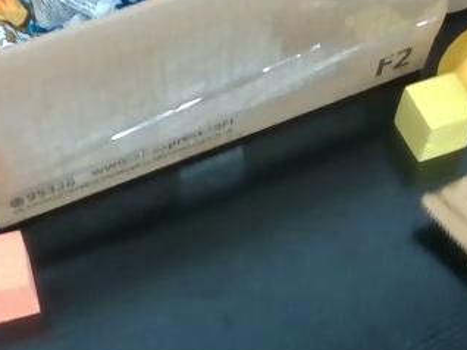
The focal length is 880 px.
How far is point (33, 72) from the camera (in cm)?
43.2
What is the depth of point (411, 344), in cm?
51.0
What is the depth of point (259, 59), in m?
0.515
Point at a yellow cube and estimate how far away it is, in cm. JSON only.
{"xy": [439, 115], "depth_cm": 56.4}
